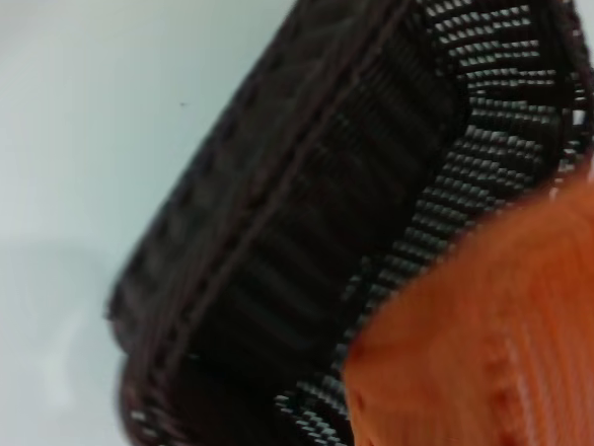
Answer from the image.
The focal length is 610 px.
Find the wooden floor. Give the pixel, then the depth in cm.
Not in the image

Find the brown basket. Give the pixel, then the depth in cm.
<308, 237>, 37 cm

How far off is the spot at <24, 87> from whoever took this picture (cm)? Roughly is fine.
Around 27 cm

